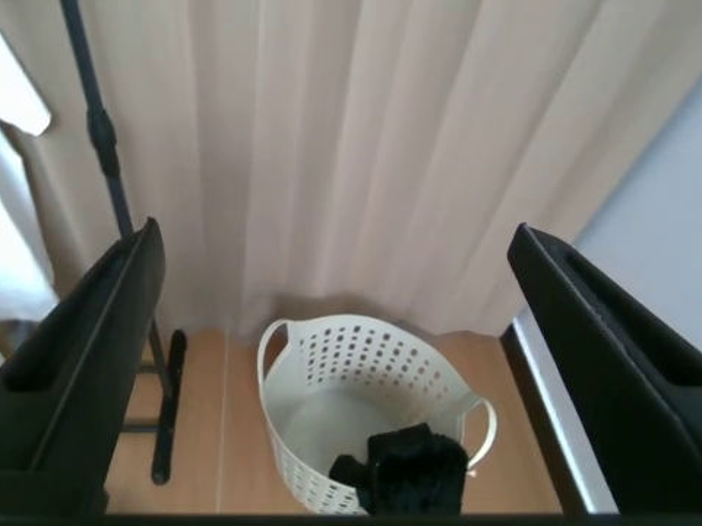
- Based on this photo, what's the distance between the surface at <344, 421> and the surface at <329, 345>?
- ~0.21 m
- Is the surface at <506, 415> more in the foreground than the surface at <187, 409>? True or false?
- false
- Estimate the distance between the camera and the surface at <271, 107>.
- ~0.83 m
